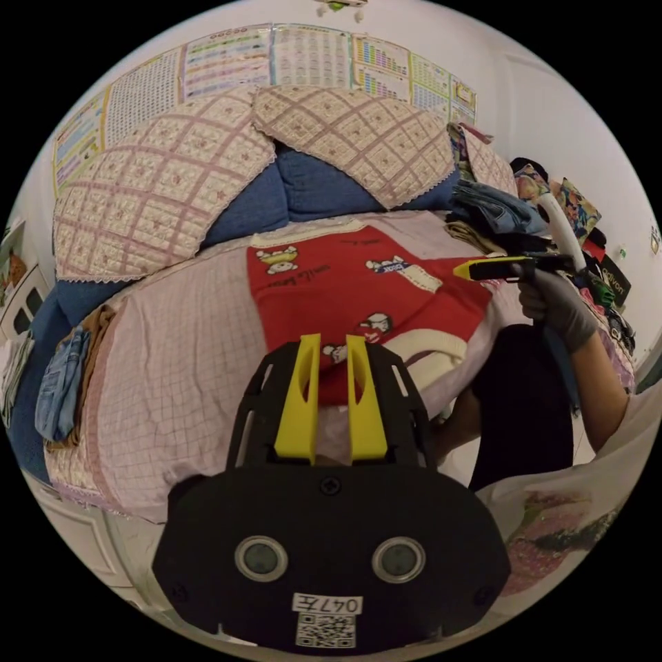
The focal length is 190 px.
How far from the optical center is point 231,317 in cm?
36.1

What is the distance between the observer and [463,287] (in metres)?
0.396

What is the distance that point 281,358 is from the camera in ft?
0.329

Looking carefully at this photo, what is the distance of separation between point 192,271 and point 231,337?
14.39 inches

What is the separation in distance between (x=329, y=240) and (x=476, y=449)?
1115 mm

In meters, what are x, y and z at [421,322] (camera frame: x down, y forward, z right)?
(-0.024, 0.340, 0.164)

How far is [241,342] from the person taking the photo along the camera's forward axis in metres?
0.323

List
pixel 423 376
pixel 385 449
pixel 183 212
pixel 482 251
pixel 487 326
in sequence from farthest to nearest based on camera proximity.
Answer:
pixel 482 251 > pixel 183 212 > pixel 487 326 > pixel 423 376 > pixel 385 449

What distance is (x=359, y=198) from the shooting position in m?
0.699

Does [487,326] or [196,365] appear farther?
[487,326]

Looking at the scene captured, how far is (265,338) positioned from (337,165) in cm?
73.6

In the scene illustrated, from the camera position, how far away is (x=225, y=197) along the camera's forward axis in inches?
19.53

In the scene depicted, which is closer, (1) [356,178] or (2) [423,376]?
(2) [423,376]

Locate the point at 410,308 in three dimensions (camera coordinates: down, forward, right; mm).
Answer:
(-53, 362, 151)

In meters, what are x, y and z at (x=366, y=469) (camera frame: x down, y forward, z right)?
(0.041, 0.051, 0.010)

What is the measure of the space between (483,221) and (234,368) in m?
0.978

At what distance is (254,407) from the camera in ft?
0.245

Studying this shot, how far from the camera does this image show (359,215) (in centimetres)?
75.2

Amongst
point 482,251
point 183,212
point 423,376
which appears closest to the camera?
point 423,376

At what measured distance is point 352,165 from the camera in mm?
598

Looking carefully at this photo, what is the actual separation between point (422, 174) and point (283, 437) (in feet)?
3.726

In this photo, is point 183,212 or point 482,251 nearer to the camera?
point 183,212

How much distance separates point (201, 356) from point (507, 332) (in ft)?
2.162
